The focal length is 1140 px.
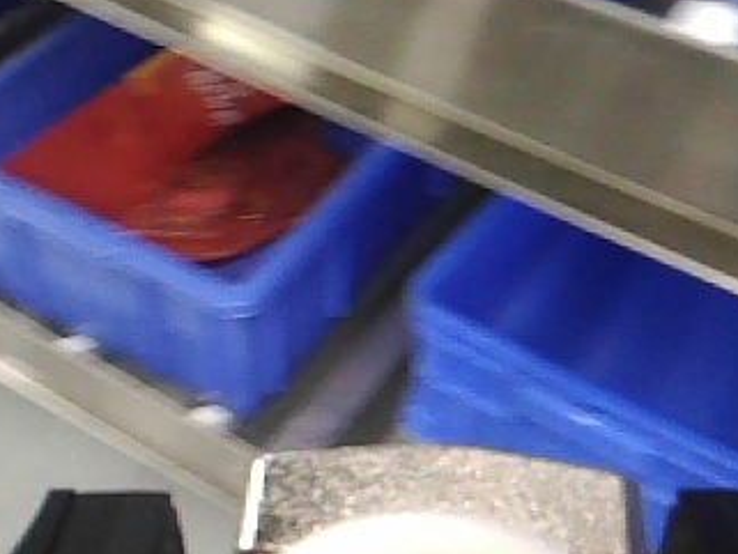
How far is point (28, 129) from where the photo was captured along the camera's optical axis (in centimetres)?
113.2

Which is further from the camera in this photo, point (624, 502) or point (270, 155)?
point (270, 155)

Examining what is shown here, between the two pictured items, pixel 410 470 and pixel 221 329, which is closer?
pixel 410 470

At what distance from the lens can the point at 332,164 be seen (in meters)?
1.03

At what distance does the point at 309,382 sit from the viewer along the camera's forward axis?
1062 millimetres

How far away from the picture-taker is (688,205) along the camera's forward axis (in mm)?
437

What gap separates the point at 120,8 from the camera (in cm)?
57.5

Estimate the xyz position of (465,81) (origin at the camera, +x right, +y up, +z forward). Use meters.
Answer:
(0.040, 0.081, 0.464)

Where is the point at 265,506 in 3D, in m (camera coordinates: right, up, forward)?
(-0.012, -0.027, 0.134)

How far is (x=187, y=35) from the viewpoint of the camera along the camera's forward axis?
558 millimetres

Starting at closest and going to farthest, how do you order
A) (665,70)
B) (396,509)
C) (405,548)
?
(405,548), (396,509), (665,70)

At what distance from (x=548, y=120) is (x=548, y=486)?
1.091 ft

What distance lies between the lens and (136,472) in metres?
1.21

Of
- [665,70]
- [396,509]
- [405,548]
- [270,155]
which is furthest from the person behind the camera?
[270,155]

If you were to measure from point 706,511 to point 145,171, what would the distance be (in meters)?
0.99

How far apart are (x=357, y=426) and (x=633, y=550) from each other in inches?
36.91

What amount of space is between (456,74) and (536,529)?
355mm

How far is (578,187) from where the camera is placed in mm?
462

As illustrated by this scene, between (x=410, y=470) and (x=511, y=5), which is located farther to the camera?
(x=511, y=5)

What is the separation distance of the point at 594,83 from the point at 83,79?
0.83 m

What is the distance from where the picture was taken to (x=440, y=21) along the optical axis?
45.2 centimetres

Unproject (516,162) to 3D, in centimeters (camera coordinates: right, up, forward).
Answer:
(6.2, 4.8, 47.3)

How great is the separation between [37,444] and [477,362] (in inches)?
23.23
